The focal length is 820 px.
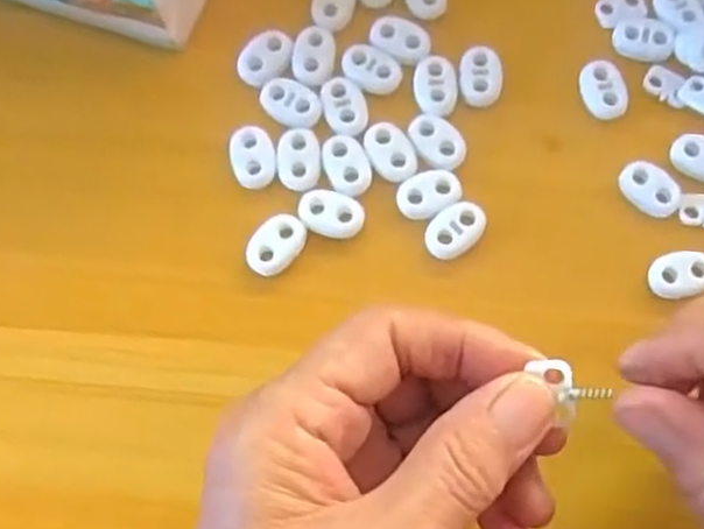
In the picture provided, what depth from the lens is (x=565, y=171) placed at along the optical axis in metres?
0.29

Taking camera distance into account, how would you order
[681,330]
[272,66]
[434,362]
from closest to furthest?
[681,330] < [434,362] < [272,66]

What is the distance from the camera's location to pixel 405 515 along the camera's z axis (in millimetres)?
181

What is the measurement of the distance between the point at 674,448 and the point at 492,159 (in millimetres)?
136

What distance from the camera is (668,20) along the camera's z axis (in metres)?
0.30

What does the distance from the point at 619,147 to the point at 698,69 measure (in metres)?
0.04

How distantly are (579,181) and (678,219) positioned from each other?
0.120 ft

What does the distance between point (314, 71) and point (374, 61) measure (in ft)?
0.07

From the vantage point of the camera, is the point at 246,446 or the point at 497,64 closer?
the point at 246,446

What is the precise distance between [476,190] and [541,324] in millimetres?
53

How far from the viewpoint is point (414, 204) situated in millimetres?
284

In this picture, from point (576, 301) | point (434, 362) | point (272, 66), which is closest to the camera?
point (434, 362)

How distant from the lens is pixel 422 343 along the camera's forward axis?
0.675 feet

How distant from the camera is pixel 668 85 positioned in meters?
0.29

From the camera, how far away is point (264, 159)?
0.958 feet

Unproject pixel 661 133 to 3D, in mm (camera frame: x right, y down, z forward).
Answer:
(111, -47, 288)

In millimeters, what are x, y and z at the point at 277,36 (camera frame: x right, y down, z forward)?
(-26, -82, 305)

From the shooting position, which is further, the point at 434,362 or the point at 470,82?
the point at 470,82

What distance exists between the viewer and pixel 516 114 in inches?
11.64

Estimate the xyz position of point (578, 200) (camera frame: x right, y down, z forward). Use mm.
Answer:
(80, -22, 286)

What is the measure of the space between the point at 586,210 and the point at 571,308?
37 mm

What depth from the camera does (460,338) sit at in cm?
20.6

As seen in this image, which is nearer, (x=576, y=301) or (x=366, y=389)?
(x=366, y=389)
